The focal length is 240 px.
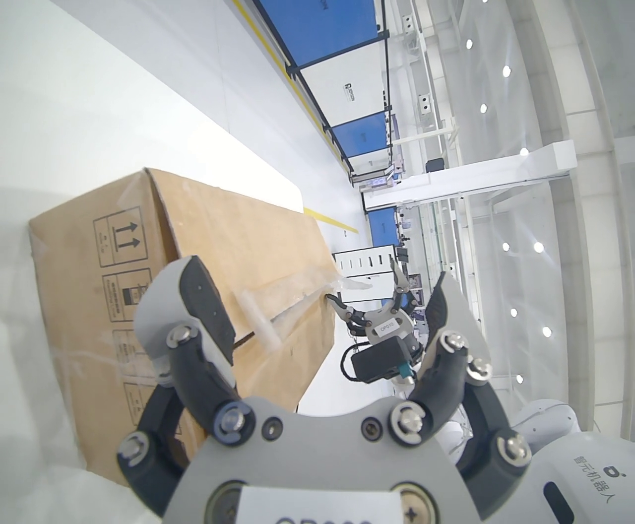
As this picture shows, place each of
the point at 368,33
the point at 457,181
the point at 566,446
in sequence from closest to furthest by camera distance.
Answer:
the point at 566,446 < the point at 368,33 < the point at 457,181

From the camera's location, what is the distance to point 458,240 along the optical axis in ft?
21.873

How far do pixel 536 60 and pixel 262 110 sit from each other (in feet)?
19.588

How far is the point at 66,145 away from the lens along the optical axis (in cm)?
21.7

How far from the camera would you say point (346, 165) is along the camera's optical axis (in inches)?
207.06

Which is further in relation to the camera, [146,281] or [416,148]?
[416,148]

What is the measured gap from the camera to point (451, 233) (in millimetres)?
6816

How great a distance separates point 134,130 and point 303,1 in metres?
2.566

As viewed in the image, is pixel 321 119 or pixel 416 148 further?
pixel 416 148

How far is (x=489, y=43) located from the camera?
15.942 ft

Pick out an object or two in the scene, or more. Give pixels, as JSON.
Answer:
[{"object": "box", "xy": [100, 277]}]

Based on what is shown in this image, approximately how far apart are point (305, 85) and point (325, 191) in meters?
1.330

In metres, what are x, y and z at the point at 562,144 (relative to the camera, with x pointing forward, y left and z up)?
(4.006, -4.437, 2.184)

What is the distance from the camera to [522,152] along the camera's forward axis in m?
4.854

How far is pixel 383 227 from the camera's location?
6.755 m

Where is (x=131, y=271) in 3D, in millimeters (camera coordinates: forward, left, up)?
(148, 124, -6)

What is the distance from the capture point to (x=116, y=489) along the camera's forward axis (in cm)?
21.1

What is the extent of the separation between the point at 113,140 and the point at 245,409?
35.3cm
